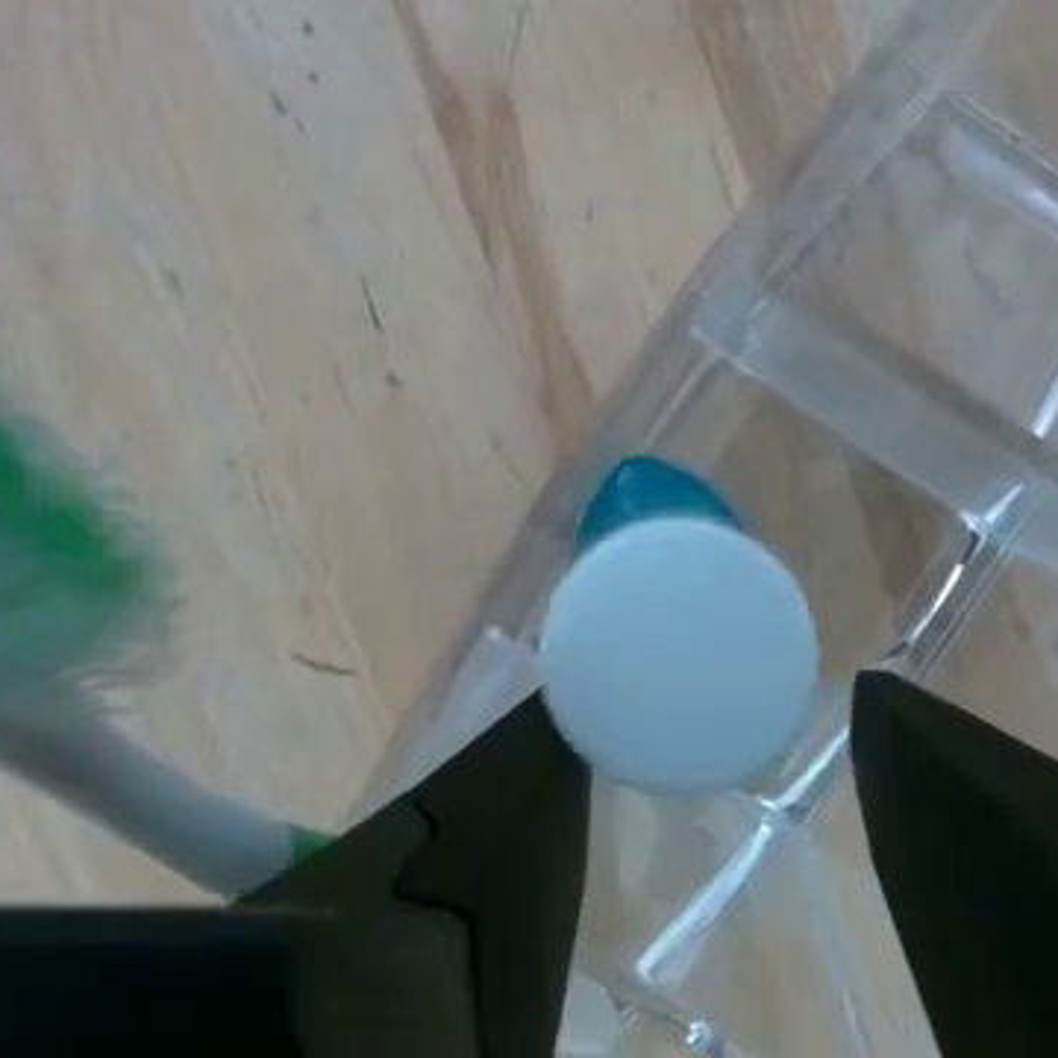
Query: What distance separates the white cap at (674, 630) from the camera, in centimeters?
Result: 7.8 centimeters
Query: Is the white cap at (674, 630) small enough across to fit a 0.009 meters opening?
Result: Nope
